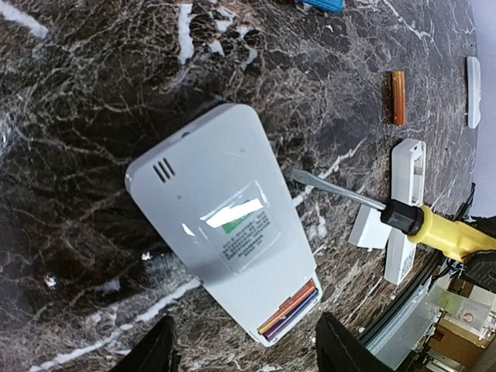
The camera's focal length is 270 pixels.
> If the orange battery at x=398, y=75 switched sides relative to the gripper, would it end up on the camera's right?
No
> Of the left or right border of the picture, which does the orange battery at x=398, y=75 sit nearer to?
Right
